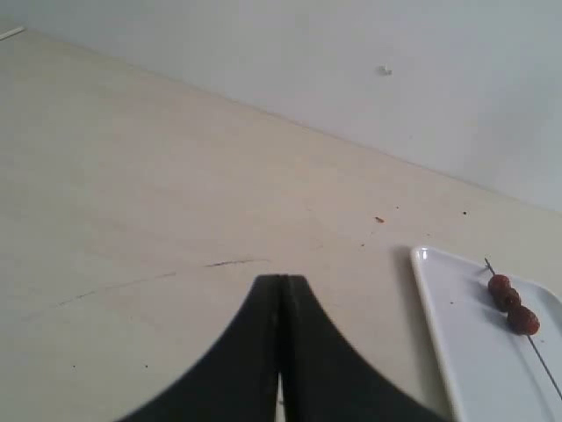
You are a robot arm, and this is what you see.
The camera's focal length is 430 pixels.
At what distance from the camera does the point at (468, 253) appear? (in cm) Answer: 53
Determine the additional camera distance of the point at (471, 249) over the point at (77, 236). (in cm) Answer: 19
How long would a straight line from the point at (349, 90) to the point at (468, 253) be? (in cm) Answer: 29
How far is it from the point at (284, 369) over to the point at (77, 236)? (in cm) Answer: 30
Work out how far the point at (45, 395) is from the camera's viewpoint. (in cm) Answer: 25
